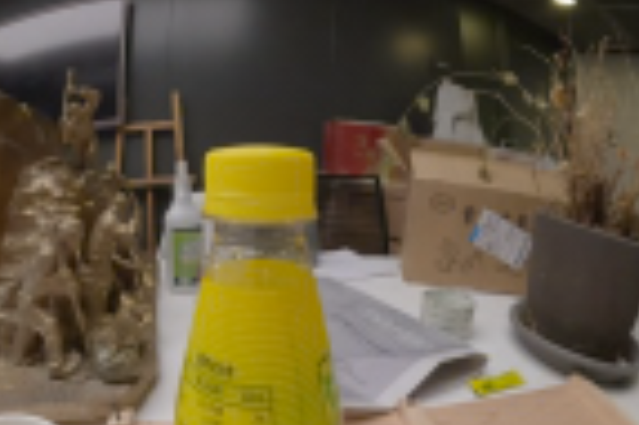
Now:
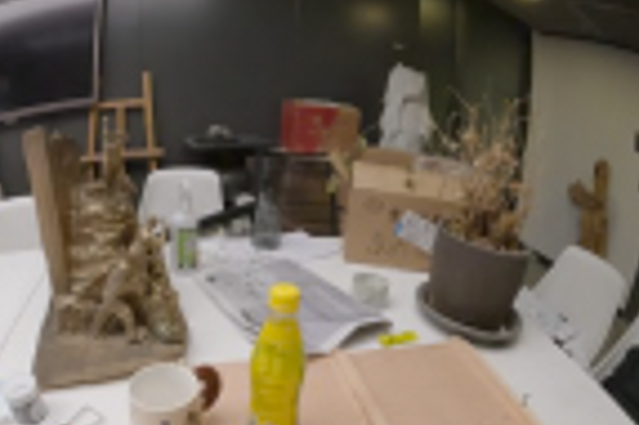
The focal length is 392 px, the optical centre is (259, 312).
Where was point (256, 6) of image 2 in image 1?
[291, 23]
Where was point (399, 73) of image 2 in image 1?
[447, 91]
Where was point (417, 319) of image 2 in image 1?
[517, 354]
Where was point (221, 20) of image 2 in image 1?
[254, 38]
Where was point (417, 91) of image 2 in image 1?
[467, 110]
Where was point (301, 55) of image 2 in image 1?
[342, 76]
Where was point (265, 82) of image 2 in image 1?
[305, 105]
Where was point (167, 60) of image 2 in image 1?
[198, 81]
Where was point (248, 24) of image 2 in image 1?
[283, 42]
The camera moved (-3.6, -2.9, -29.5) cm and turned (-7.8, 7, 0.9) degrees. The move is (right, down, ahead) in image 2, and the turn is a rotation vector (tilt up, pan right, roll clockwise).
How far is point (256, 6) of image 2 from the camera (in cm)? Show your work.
Same point in image 1: (291, 23)
Lens distortion: too large to triangulate
Depth by eye ≈ 195.2 cm
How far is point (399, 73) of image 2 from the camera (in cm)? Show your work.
Same point in image 1: (447, 91)
Lens distortion: too large to triangulate
Depth by eye ≈ 200.9 cm
